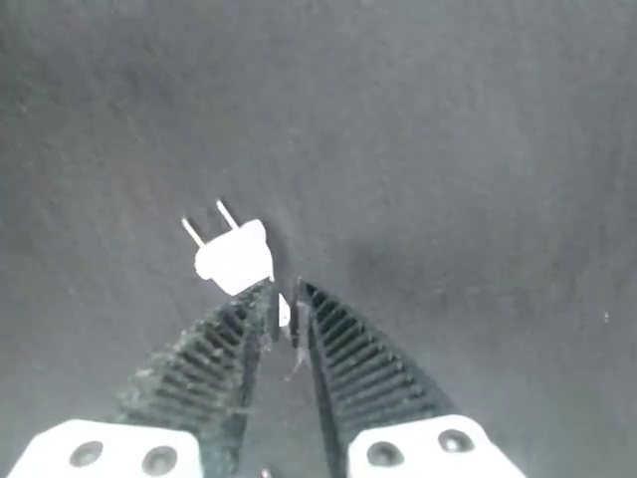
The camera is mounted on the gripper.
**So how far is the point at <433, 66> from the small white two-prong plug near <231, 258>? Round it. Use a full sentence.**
The distance separating the point at <433, 66> and the small white two-prong plug near <231, 258> is roughly 3 in.

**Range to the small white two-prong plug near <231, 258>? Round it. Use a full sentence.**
The camera depth at the small white two-prong plug near <231, 258> is 6 in.

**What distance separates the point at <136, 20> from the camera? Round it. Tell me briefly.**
The depth of the point at <136, 20> is 5 in.

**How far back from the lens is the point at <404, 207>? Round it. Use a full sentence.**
From where the picture was taken, the point at <404, 207> is about 6 in away.

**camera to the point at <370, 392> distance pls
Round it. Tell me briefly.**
The camera depth at the point at <370, 392> is 3 in.

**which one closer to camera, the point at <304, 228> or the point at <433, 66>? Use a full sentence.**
From the camera's viewpoint, the closer of the point at <304, 228> and the point at <433, 66> is the point at <433, 66>.

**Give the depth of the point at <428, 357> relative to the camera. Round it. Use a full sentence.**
The distance from the camera to the point at <428, 357> is 7 in.

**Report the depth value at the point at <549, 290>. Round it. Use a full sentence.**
Along the camera's viewing axis, the point at <549, 290> is 6 in out.

